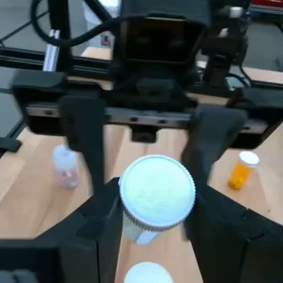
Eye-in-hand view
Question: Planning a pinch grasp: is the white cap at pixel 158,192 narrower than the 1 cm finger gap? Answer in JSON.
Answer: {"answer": false}

